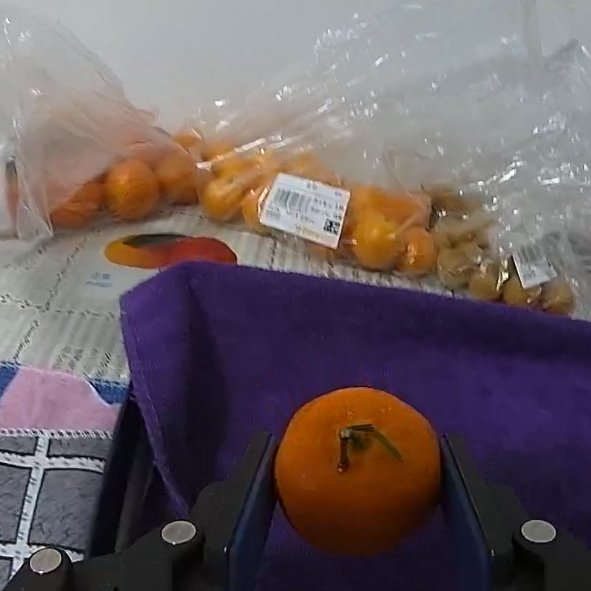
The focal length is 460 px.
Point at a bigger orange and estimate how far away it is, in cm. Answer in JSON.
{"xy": [358, 454], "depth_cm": 9.7}
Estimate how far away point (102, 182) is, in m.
0.262
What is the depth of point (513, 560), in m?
0.070
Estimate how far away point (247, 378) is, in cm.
19.8
